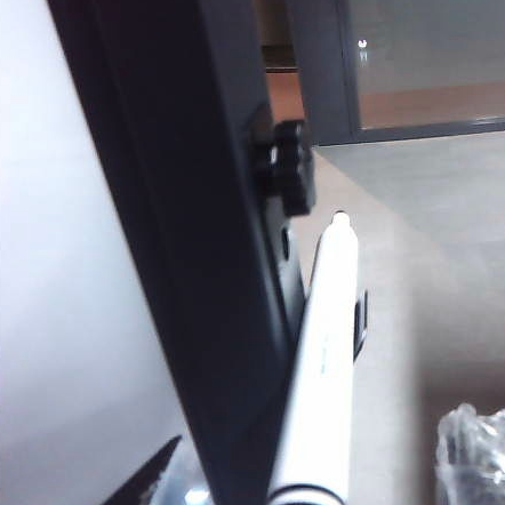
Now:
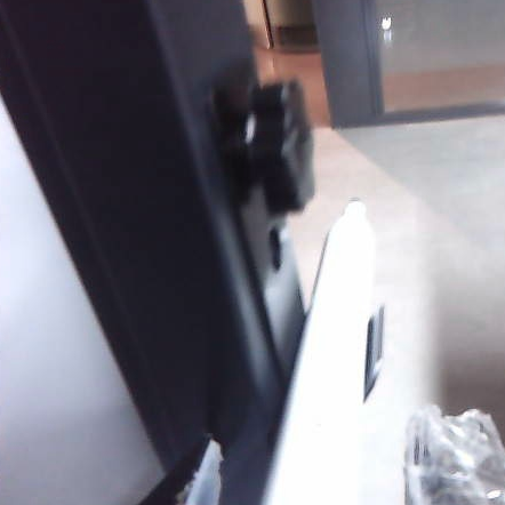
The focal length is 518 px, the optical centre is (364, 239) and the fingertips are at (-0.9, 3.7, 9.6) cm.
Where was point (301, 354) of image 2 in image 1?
[304, 330]
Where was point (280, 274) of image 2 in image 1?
[289, 264]
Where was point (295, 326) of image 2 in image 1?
[299, 307]
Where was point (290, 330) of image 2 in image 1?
[296, 310]
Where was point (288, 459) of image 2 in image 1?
[301, 407]
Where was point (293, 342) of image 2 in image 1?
[297, 320]
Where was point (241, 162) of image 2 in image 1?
[267, 179]
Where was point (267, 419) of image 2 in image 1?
[284, 374]
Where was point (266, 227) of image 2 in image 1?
[280, 228]
